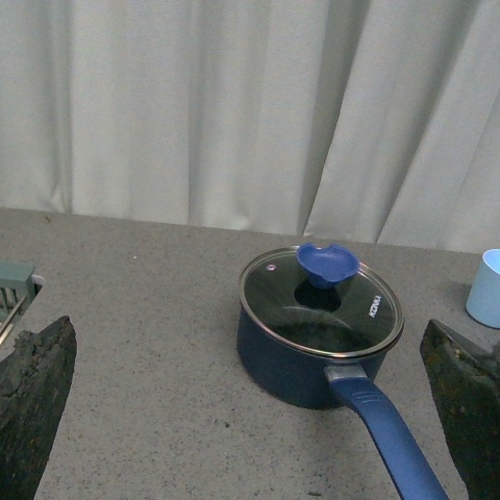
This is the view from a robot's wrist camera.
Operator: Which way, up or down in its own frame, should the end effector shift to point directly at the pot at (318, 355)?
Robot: down
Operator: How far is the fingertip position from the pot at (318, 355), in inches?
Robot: 11.5 inches
